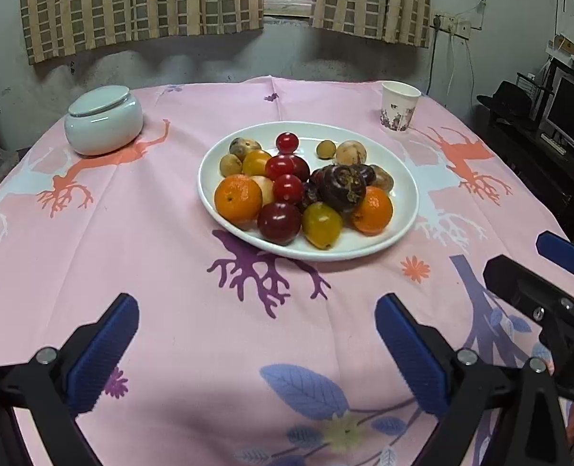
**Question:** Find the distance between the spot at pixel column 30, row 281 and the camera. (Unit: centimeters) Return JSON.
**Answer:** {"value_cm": 21.2}

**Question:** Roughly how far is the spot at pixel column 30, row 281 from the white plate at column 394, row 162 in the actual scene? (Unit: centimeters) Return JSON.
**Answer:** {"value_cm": 45.8}

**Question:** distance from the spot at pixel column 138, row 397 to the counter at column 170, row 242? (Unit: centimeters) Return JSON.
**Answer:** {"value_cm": 15.6}

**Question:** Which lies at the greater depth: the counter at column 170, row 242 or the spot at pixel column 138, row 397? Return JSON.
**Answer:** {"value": "counter at column 170, row 242"}

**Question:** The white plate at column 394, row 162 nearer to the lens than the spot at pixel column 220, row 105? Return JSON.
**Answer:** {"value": true}

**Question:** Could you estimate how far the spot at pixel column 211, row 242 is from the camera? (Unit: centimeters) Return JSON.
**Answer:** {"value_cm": 28.0}

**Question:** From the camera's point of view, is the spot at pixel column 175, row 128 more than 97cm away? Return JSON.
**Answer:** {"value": false}

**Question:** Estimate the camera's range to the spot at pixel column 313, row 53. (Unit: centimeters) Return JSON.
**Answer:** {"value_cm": 95.5}

